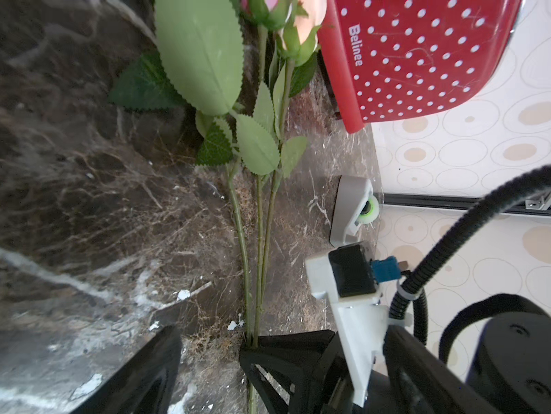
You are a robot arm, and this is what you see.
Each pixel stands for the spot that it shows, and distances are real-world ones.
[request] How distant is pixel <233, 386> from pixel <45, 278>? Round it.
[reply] Approx. 17 centimeters.
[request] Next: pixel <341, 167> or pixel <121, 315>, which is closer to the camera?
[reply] Pixel <121, 315>.
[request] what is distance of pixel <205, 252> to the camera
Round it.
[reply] Approx. 17 centimeters.
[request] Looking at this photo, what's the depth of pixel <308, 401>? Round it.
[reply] Approx. 15 centimeters.
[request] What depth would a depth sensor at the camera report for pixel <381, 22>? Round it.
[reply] Approx. 24 centimeters.
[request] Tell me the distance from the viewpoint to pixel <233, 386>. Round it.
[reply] Approx. 21 centimeters.
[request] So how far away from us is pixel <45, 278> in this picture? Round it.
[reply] Approx. 10 centimeters.
